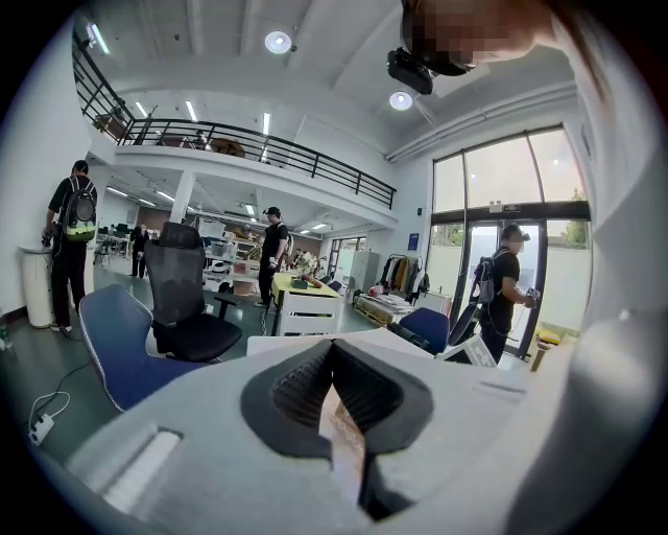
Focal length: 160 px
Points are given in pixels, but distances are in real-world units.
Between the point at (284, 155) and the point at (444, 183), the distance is 4.09 m.
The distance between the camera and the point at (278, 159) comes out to 3.42 m.
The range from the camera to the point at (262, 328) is 1.99 m.
